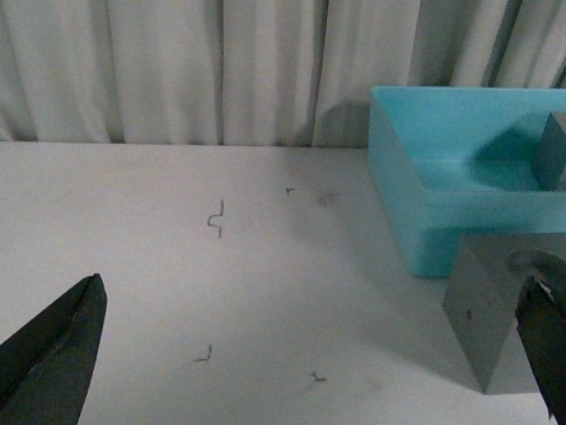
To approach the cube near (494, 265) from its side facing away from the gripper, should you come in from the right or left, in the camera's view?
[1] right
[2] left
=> 1
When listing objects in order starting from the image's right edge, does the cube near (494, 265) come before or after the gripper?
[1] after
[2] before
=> 2
